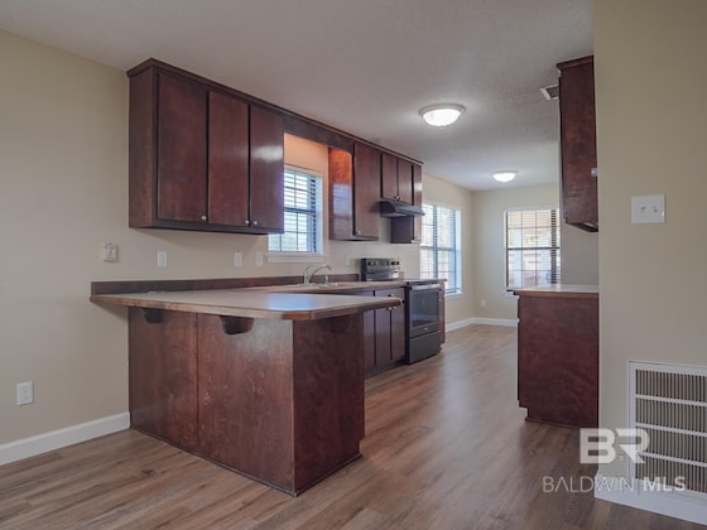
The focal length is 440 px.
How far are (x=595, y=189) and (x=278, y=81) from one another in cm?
218

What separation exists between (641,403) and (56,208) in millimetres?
3238

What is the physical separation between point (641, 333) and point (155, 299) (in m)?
2.36

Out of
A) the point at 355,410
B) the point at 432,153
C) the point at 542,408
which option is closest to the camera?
the point at 355,410

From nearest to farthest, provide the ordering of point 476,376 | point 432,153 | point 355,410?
point 355,410 → point 476,376 → point 432,153

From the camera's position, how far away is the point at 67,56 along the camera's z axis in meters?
2.64

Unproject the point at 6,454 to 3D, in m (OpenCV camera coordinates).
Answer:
(-1.90, 1.04, 2.36)

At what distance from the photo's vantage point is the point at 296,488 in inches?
80.0

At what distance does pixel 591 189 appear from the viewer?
2.69 metres

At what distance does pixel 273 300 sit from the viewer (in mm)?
2224

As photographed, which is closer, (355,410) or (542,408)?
(355,410)

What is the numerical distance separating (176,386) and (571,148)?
2.78 meters

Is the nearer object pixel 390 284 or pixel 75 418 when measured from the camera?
pixel 75 418

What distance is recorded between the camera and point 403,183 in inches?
210

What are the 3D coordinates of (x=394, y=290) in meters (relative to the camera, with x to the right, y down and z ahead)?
(0.42, 0.26, 4.55)

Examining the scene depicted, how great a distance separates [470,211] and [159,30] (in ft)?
20.9

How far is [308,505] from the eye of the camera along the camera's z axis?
76.8 inches

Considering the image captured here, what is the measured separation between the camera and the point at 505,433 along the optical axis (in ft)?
9.30

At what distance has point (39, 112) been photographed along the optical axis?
2528 mm

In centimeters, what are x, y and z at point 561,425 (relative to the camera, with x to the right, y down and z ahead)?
(135, 105, 295)

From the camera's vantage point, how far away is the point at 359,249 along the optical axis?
16.7 feet

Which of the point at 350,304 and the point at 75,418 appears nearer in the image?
the point at 350,304

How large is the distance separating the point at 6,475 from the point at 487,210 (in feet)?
24.0
